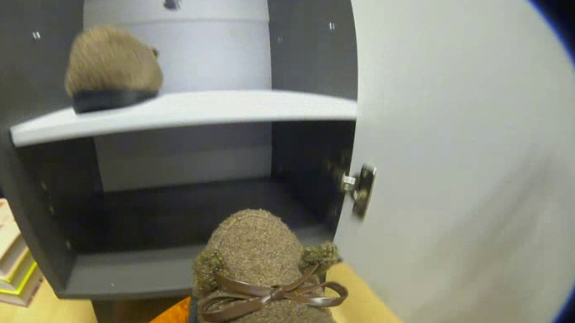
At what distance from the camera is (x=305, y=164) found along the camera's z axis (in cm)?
42.4

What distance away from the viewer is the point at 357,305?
35.9 cm

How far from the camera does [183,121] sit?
20.4 centimetres

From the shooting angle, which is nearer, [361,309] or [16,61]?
[16,61]

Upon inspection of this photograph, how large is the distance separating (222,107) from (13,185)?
0.634ft

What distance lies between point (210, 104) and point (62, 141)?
7.78 inches

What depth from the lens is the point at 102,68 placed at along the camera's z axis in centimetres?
17.2

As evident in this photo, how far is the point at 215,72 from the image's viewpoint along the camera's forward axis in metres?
0.472

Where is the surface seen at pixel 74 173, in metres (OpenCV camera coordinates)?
(-0.273, 0.012, 0.277)

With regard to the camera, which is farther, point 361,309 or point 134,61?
point 361,309

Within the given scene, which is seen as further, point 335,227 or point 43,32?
point 335,227

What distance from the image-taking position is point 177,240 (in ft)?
1.049

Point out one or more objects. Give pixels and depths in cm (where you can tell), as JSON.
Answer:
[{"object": "dark grey shoe cabinet", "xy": [42, 126], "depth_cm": 15.3}, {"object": "shiny smooth brown ribbon bow", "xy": [265, 295]}]

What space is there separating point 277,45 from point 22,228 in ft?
1.647

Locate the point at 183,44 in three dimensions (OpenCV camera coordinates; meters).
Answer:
(-0.169, -0.249, 0.429)

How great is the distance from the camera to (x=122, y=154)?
1.350 ft

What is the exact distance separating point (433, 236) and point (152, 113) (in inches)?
10.34

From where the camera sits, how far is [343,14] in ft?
0.917
